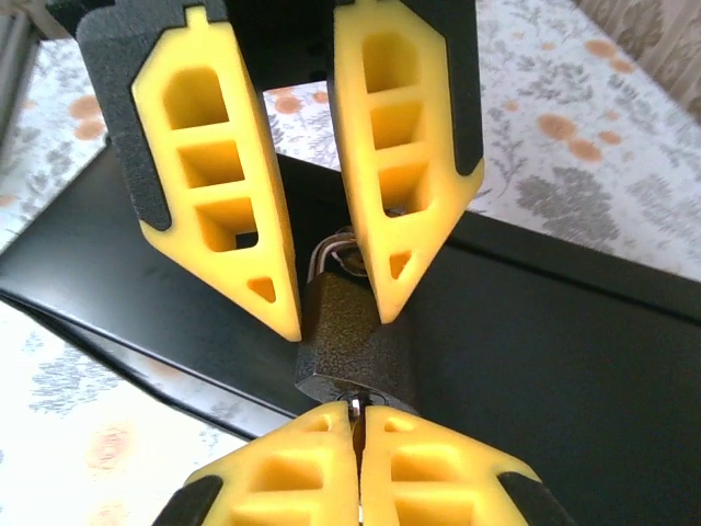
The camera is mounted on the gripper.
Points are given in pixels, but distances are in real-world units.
Distance from the spot at pixel x=82, y=424 to the spot at pixel x=55, y=132? Reply in plain English.

Straight line: 12.2 in.

Distance from the spot at pixel x=308, y=350 to the spot at pixel x=296, y=290? Reply in plain English.

Straight line: 0.5 in.

Distance from the spot at pixel x=4, y=312 to the spot at pixel x=150, y=232? Reply in plain English.

Straight line: 12.9 in.

From the camera's viewpoint, is the spot at pixel x=4, y=312 closer in than the spot at pixel x=82, y=424?

no

Where along the depth axis is the spot at pixel x=150, y=232, counting from the camera? Reply in plain English.

Its depth is about 3.2 in.

In this picture, how far from the camera is the spot at pixel x=308, y=350? Reply in plain English.

Roughly 3.7 in from the viewpoint.

